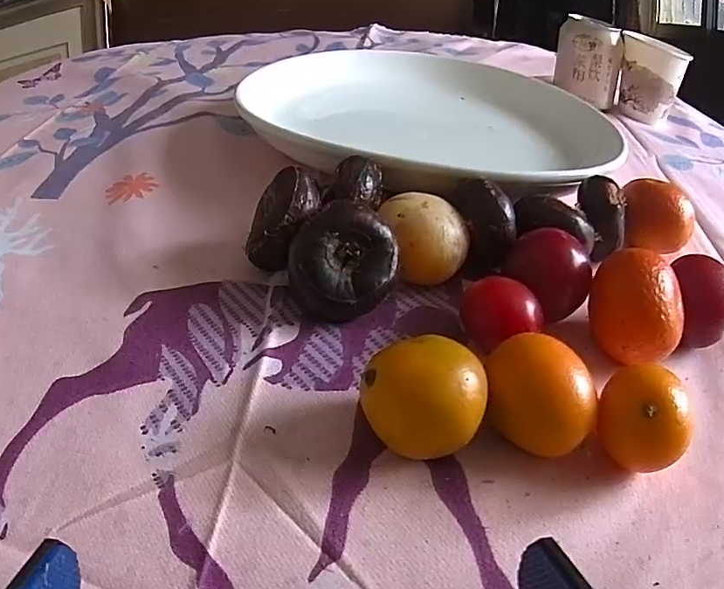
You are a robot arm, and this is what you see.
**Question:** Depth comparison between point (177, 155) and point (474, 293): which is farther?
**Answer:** point (177, 155)

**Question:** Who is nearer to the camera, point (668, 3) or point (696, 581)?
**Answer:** point (696, 581)

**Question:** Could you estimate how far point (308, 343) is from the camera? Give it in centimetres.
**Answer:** 19.9 centimetres

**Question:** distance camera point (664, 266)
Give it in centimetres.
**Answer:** 19.0 centimetres

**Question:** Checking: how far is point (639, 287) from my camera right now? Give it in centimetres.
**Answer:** 18.4 centimetres

